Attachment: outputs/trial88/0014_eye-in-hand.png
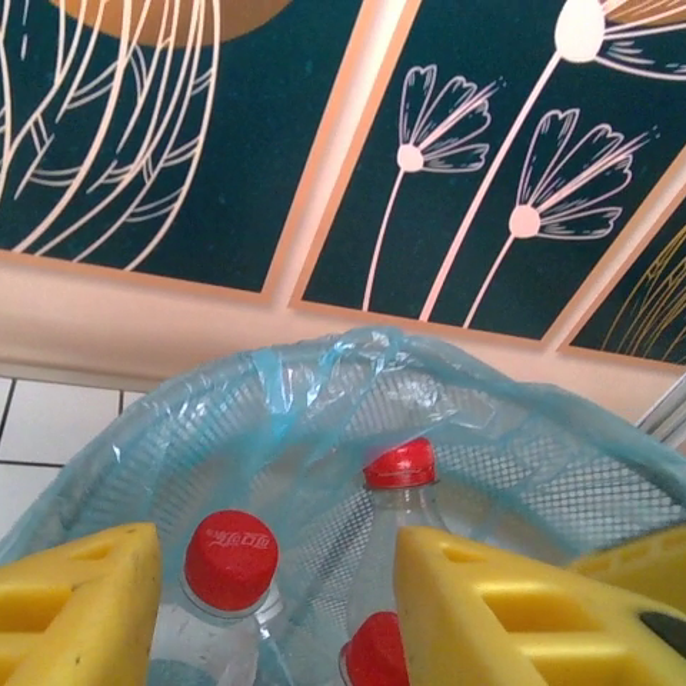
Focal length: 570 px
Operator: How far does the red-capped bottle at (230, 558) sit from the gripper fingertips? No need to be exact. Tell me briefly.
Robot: Approximately 0.10 metres.
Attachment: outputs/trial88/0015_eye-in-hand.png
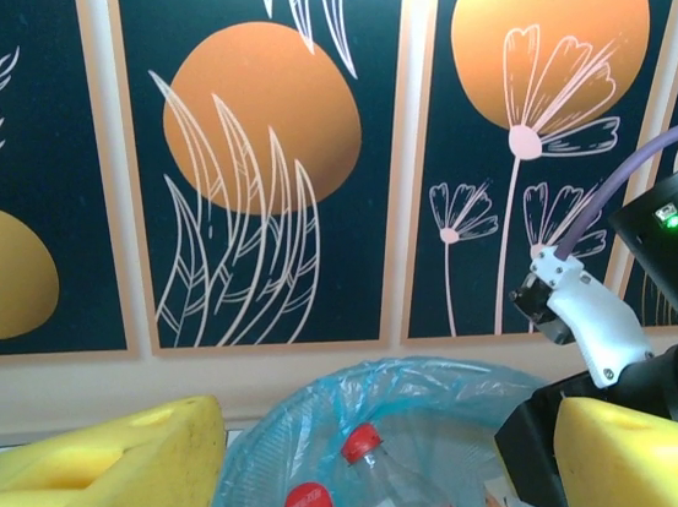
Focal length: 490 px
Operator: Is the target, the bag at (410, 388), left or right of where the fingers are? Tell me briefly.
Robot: Right, as far as I can tell.
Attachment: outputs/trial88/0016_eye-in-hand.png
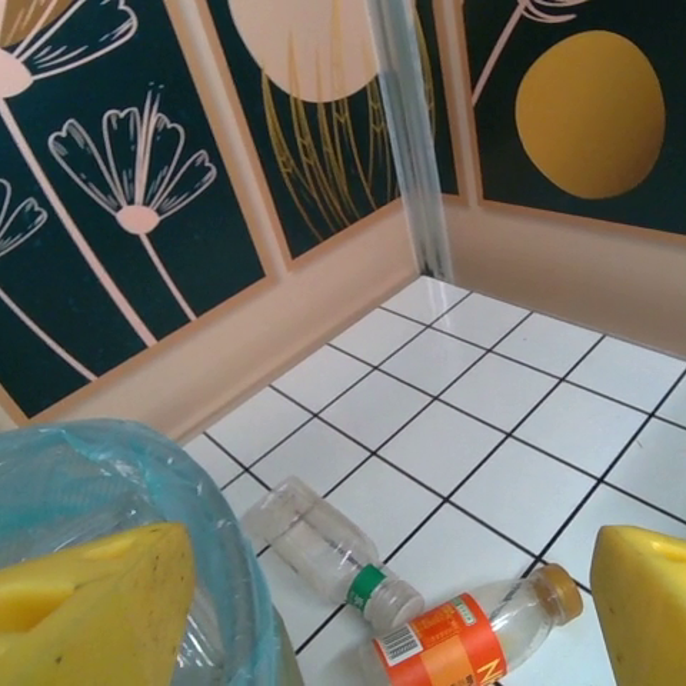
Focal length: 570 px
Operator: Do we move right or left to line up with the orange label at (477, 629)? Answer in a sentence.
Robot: For the orange label at (477, 629), it's right.
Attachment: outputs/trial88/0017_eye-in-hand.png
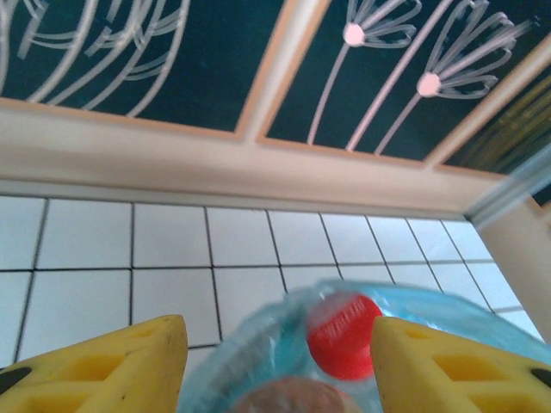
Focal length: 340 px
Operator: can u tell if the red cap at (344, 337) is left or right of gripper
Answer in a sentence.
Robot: For the red cap at (344, 337), it's right.
